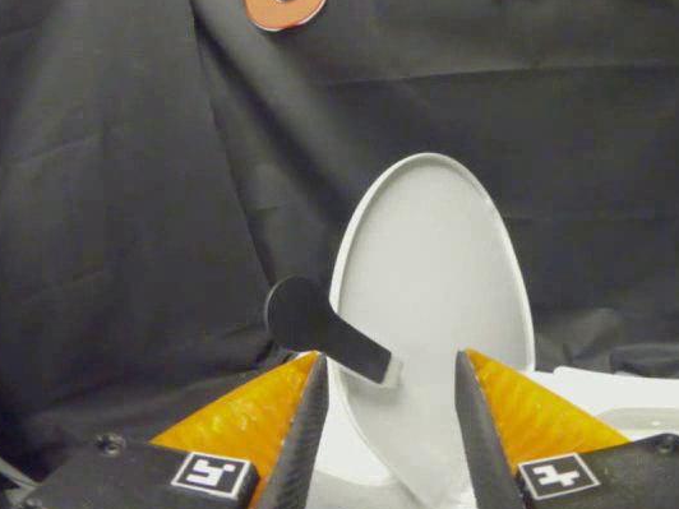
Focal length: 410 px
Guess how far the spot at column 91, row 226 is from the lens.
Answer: 37.1in.
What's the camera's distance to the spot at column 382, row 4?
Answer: 26.9in.
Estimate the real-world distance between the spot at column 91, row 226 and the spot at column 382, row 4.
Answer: 36.8in.
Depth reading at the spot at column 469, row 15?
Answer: 23.6in.
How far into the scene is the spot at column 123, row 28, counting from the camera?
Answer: 32.2in.
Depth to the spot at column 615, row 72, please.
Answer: 19.9in.
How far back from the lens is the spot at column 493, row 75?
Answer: 25.5in.
